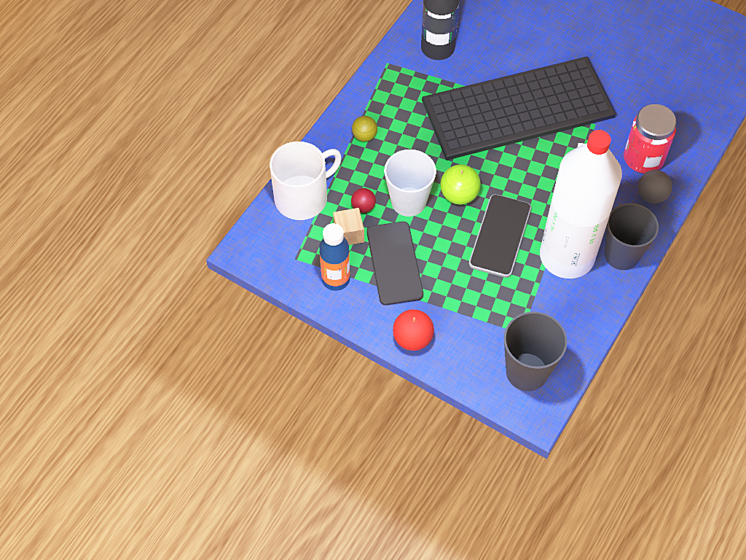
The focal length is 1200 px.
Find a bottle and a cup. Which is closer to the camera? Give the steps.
Bottle: pixel (580, 207), depth ≈ 169.9 cm
Cup: pixel (631, 232), depth ≈ 188.4 cm
Comparison: 169.9 < 188.4
Closer to the camera: bottle
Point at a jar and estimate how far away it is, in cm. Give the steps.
Pixel: (650, 138)
Edges: (639, 171), (661, 105)
Apparent size = √((661 - 639)² + (171 - 105)²) = 70 px
Actual size ≈ 11.6 cm
Distance from the camera = focal length × actual size / apparent size = 1200 × 11.6 / 70 = 198.9 cm
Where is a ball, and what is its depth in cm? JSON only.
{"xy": [363, 200], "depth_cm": 190.3}
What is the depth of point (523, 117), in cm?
200.6
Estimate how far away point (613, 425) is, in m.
2.60
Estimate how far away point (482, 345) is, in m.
1.82
